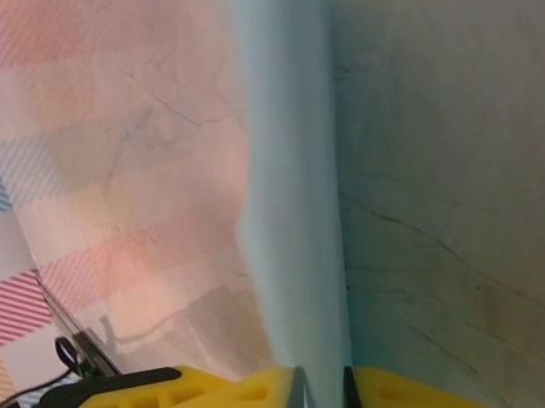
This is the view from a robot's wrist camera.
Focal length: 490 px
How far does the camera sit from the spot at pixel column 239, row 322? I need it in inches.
6.9
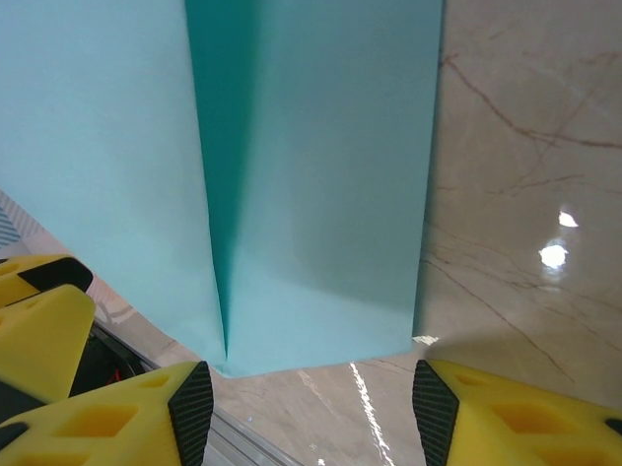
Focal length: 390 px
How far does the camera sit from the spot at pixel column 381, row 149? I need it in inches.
2.7
